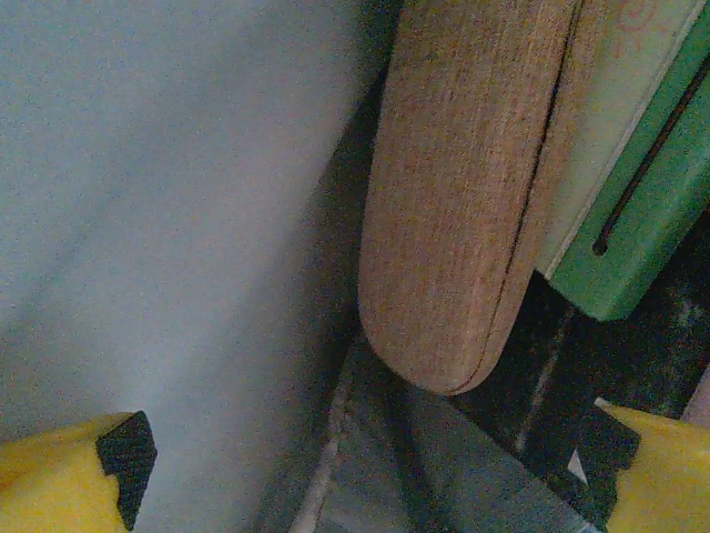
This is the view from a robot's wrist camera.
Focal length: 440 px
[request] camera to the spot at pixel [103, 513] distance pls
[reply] Somewhere near 0.077 meters.
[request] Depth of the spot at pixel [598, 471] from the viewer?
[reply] Somewhere near 0.086 meters.
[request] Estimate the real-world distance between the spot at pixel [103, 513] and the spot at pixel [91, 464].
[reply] Roughly 0.011 meters in a straight line.
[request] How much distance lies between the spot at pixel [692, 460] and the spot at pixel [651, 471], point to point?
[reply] About 0.007 meters apart.
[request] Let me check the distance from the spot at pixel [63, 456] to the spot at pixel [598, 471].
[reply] About 0.097 meters, straight-line.
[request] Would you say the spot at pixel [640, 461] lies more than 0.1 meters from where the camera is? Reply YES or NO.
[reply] NO
